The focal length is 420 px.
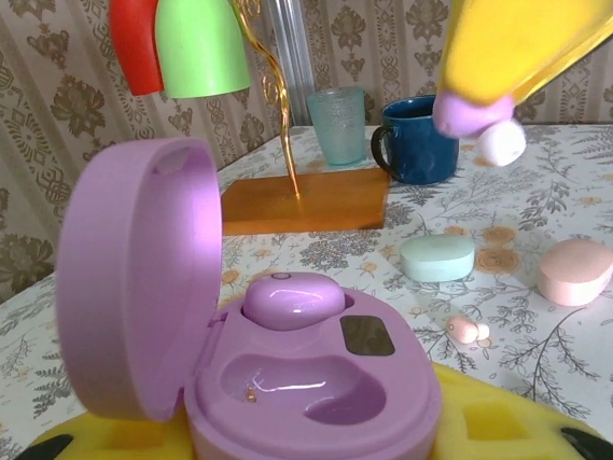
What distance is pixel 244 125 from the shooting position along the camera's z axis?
2.453ft

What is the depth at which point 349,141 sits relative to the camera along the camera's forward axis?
1.891 feet

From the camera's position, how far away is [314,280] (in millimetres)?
86

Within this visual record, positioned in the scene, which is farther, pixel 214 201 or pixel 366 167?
pixel 366 167

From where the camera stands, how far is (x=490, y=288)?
325mm

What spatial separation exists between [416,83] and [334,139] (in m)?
0.246

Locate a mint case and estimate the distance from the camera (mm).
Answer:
[439, 256], 331 mm

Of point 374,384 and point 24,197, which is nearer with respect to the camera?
point 374,384

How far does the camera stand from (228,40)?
1.223 ft

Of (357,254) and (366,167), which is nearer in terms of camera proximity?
(357,254)

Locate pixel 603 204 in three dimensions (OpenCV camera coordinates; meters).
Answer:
(0.282, -0.024, 0.393)

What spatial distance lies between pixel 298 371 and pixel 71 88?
55.0 centimetres

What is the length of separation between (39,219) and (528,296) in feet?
1.682

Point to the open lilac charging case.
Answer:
[315,393]

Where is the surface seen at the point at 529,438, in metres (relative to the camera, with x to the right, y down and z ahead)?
(0.032, 0.030, 0.059)

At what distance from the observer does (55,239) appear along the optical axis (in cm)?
50.4

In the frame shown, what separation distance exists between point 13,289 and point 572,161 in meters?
0.658

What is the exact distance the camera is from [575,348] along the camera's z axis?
10.29 inches

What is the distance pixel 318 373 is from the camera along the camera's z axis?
0.221 ft
